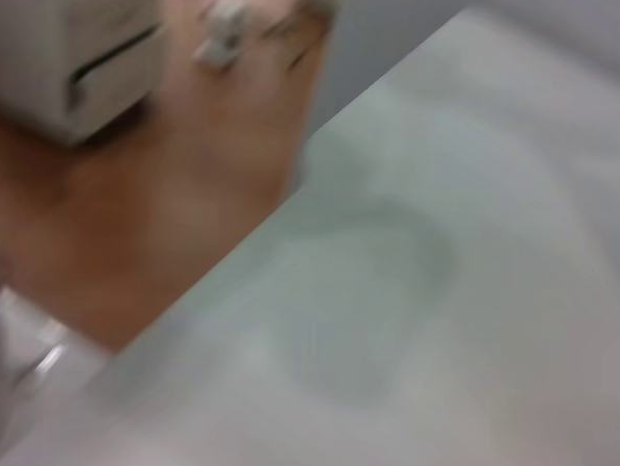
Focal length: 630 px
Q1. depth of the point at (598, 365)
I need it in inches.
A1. 16

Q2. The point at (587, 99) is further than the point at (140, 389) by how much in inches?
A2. 16

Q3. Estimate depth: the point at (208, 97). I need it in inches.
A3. 71

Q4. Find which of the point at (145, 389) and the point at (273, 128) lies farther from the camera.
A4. point at (273, 128)

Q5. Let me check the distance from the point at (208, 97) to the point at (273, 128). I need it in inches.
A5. 8

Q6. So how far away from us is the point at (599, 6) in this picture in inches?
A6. 26

